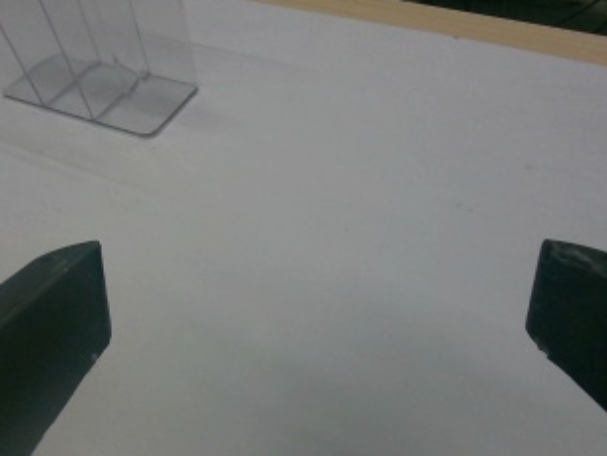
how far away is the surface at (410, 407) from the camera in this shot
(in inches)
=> The depth is 6.3 in.
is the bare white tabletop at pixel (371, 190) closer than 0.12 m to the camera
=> no
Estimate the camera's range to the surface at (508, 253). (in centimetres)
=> Close to 20.5 cm.
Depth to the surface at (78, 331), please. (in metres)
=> Close to 0.073 m.
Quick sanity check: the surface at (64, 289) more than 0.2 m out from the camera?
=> no
